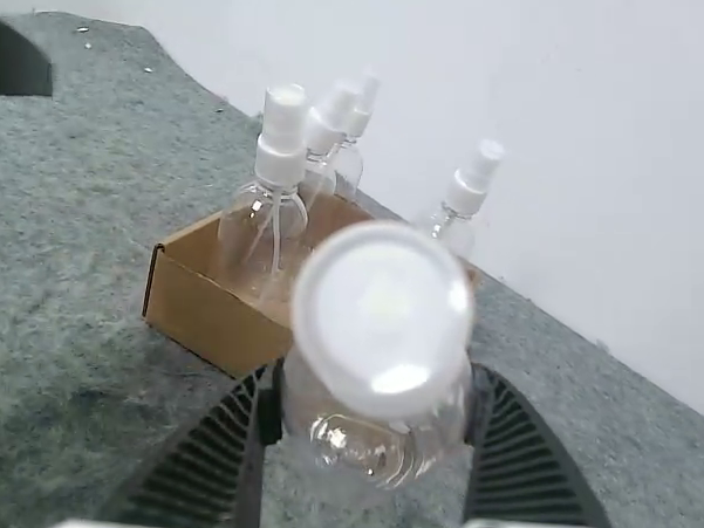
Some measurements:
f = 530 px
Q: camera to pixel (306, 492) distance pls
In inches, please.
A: 9.3
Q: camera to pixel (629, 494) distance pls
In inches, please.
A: 11.9
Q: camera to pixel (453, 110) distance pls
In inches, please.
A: 17.8
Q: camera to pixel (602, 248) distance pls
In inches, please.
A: 16.4
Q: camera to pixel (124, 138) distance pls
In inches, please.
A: 17.3
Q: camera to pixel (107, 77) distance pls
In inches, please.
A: 20.6
